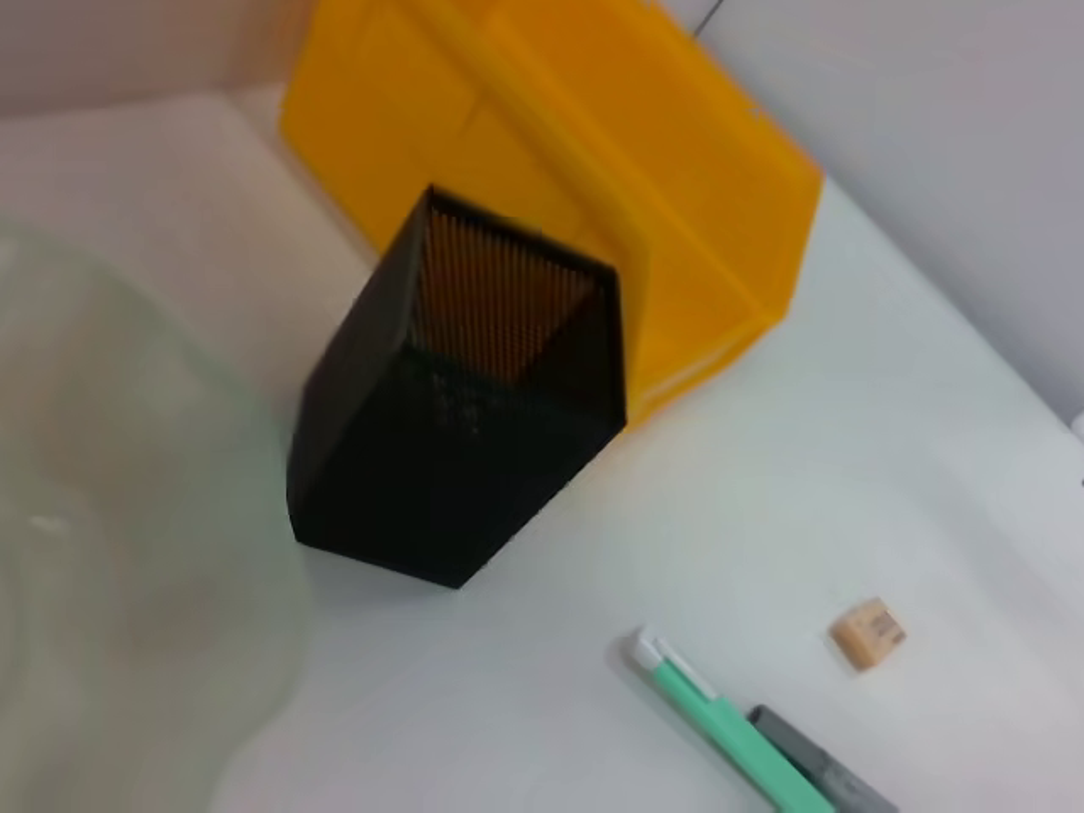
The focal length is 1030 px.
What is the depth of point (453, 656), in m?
0.371
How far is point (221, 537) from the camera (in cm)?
30.9
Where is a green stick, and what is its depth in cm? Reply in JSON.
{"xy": [712, 722], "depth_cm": 39.6}
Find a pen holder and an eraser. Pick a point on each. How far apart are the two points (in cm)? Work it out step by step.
Pen holder: pixel (458, 424), depth ≈ 31.0 cm
Eraser: pixel (868, 629), depth ≈ 47.7 cm
Gap across the image ≈ 20.1 cm
Depth gap = 47.7 − 31.0 = 16.7 cm
Distance = √(gap across the image² + depth gap²) = √(20.1² + 16.7²) = 26.1 cm
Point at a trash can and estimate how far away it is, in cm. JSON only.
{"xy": [559, 153], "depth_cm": 37.2}
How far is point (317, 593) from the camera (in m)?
0.357
